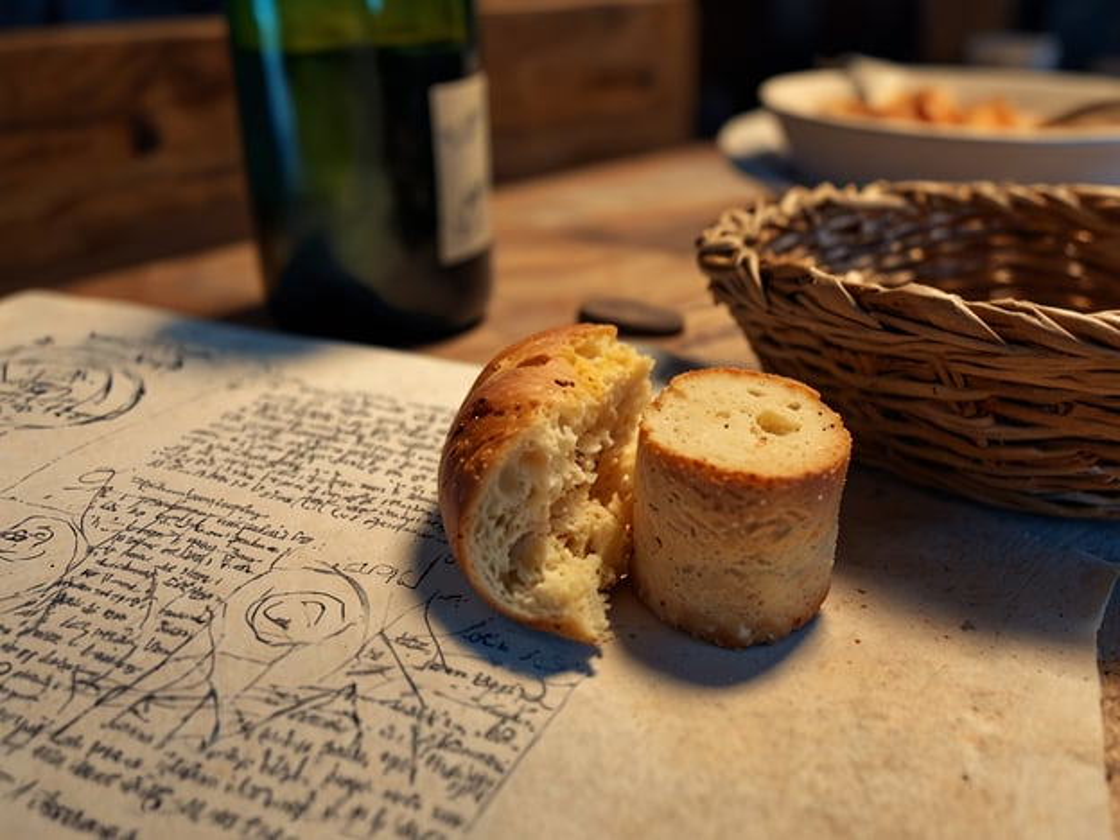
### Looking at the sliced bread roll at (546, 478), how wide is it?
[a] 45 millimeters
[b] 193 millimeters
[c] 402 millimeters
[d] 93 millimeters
[a] 45 millimeters

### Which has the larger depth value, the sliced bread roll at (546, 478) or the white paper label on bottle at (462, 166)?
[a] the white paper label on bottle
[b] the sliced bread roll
[a] the white paper label on bottle

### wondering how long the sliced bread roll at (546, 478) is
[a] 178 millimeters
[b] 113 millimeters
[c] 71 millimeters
[c] 71 millimeters

